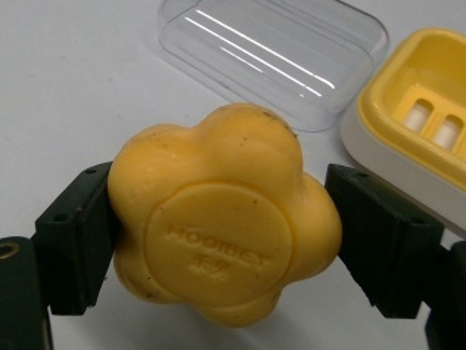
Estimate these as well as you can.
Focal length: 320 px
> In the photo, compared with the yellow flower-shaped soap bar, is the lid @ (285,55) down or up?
Up.
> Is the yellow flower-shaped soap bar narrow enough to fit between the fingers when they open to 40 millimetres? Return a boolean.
False
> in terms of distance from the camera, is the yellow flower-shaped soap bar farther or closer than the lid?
Closer.
